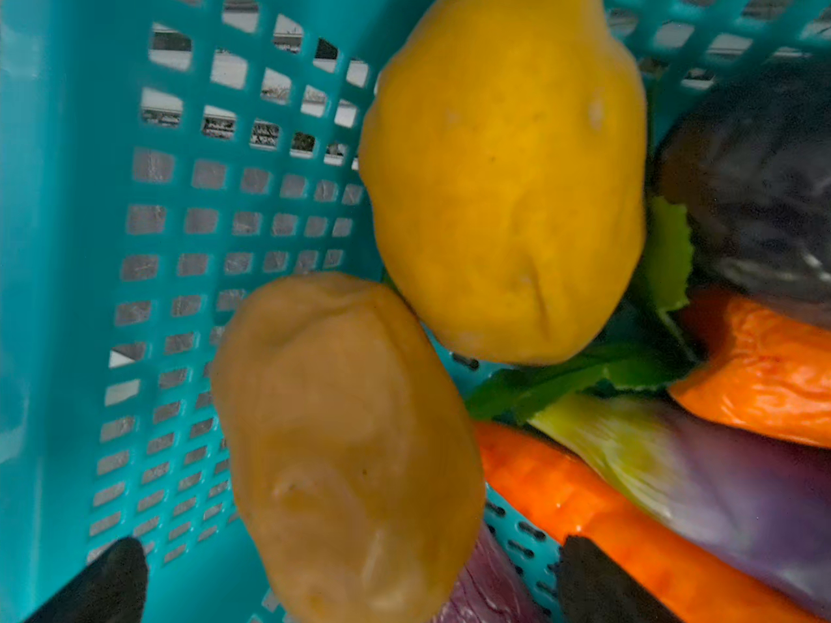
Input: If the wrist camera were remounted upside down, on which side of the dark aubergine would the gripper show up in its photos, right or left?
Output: right
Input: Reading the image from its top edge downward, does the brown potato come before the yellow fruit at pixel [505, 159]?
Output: no
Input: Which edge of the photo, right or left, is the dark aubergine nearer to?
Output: right
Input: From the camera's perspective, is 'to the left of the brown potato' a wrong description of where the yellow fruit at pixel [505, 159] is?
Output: yes
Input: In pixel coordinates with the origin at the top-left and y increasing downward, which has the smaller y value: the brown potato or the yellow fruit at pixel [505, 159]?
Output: the yellow fruit
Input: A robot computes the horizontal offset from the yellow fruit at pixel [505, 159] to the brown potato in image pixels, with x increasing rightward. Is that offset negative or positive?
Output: negative
